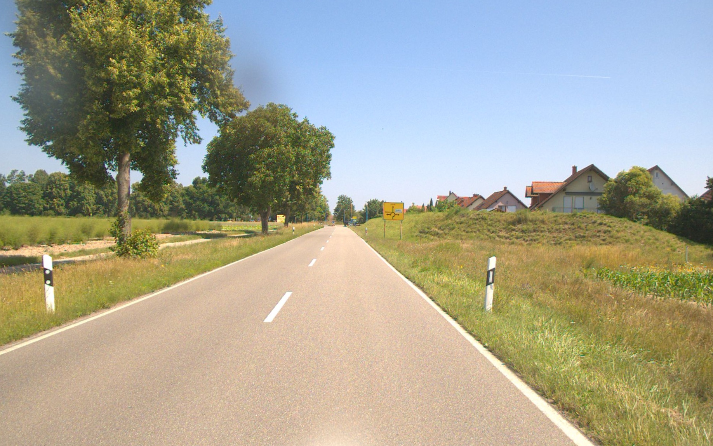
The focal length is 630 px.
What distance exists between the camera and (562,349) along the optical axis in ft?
23.2

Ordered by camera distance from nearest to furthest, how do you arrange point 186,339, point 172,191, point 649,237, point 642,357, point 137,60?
1. point 642,357
2. point 186,339
3. point 137,60
4. point 172,191
5. point 649,237

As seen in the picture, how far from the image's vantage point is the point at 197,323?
9400 mm

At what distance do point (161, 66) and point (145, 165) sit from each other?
5.09 metres

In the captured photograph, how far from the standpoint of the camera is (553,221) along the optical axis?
165 ft

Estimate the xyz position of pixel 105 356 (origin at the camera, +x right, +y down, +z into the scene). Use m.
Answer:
(-2.87, 1.46, 7.20)

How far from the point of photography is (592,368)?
649 cm

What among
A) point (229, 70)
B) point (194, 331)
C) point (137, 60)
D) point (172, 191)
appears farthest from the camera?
point (172, 191)

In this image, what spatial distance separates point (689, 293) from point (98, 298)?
13310mm

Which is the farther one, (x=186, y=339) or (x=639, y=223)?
(x=639, y=223)

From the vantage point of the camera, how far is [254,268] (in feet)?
67.3

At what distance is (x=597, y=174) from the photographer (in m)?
72.1

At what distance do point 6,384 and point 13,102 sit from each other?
14273 millimetres

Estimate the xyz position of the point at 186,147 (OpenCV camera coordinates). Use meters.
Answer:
(-6.25, -2.67, 23.15)

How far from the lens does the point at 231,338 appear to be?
8.21m

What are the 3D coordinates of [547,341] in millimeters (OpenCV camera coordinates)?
(2279, 1345, 7475)

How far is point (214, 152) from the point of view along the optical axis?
187ft

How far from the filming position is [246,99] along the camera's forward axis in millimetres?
22604

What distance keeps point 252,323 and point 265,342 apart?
58.4 inches

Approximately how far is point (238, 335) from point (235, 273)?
10.3m

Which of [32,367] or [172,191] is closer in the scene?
[32,367]

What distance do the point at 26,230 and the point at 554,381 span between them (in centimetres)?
3207

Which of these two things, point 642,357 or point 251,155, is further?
point 251,155
